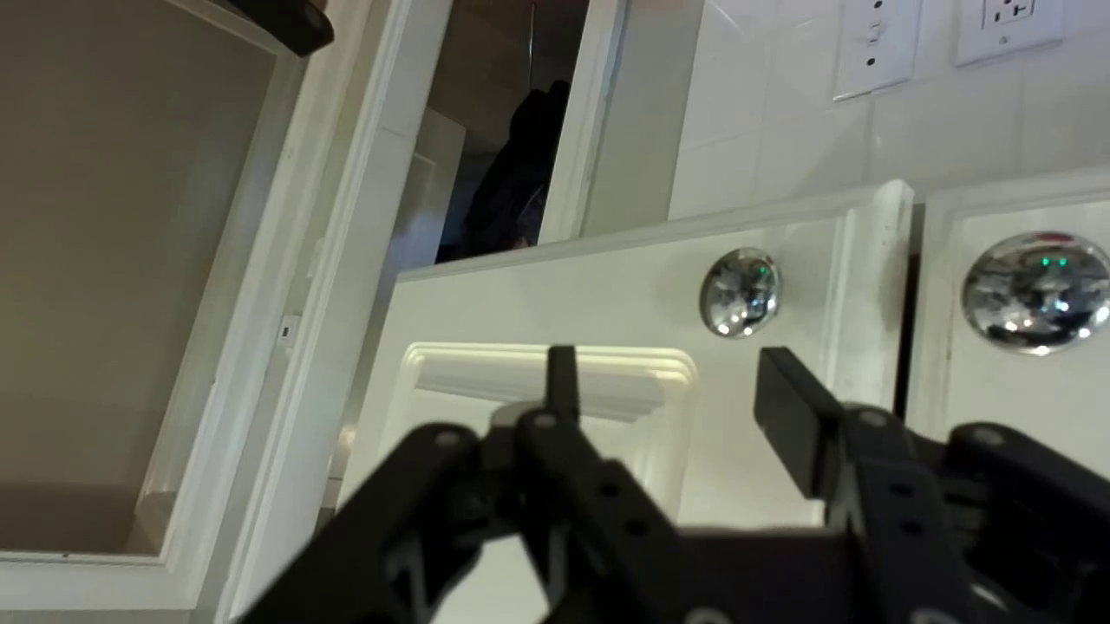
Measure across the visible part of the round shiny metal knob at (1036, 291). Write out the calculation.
Actual span: about 3.0 cm
Edges: (1036, 233), (1036, 354)
Span in pixels = 354 - 233 = 121 px
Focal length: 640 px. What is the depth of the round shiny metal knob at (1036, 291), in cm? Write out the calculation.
Depth = focal length * actual span / span in pixels = 640 * 3.0 / 121 = 15.9 cm
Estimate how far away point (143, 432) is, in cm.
259.4
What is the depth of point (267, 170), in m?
2.862
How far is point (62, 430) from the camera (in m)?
2.418
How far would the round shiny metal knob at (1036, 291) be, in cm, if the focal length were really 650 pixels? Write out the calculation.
Depth = focal length * actual span / span in pixels = 650 * 3.0 / 121 = 16.1 cm
